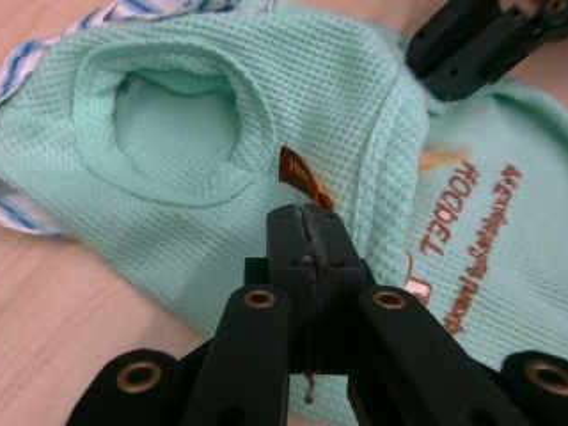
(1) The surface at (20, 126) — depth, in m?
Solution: 0.106
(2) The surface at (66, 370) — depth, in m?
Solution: 0.122
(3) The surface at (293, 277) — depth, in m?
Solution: 0.076
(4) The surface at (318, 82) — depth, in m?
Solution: 0.122
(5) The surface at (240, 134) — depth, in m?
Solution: 0.142
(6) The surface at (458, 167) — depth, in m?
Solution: 0.170
